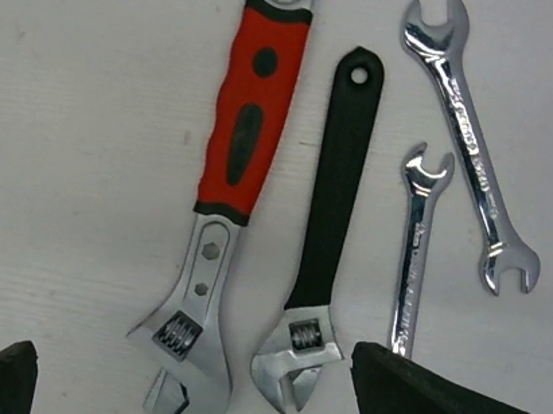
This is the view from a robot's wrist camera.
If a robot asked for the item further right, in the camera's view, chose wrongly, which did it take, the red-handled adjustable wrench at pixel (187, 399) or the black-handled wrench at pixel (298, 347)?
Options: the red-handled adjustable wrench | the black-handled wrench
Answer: the red-handled adjustable wrench
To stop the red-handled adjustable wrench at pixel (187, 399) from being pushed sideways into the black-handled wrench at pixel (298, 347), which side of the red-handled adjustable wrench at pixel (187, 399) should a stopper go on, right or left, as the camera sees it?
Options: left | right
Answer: right
